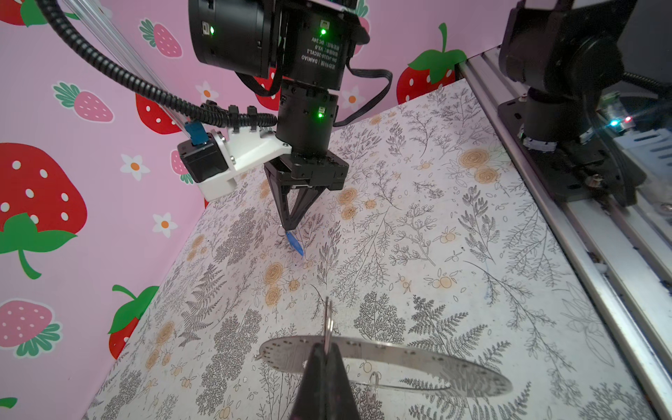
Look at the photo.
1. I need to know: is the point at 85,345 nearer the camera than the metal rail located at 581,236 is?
No.
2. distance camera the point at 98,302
Approximately 47.5 centimeters.
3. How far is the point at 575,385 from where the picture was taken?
Approximately 17.7 centimeters.
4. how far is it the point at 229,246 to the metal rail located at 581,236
Approximately 54.2 centimeters.
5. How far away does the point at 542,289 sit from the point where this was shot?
Approximately 22.0 centimeters.
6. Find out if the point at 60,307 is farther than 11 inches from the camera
Yes.
